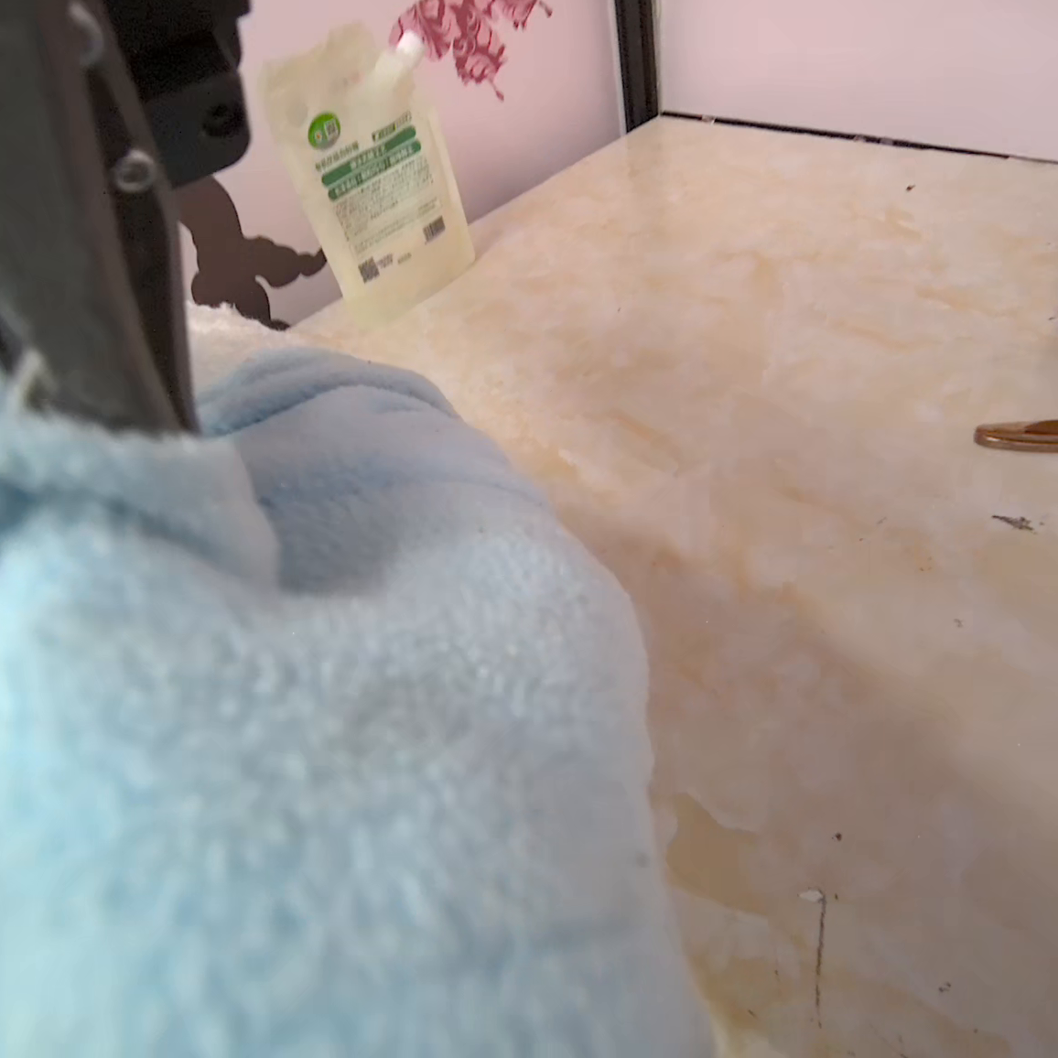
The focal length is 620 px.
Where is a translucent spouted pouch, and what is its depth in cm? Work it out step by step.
Location: (371, 178)
Endpoints: (301, 199), (445, 141)
Span in pixels = √((445 - 301)² + (199 - 141)²) = 155 px
Physical span ≈ 13.4 cm
Distance = focal length × physical span / span in pixels = 620 × 13.4 / 155 = 53.6 cm
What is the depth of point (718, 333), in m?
0.416
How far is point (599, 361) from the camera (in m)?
0.434
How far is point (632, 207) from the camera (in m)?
0.577
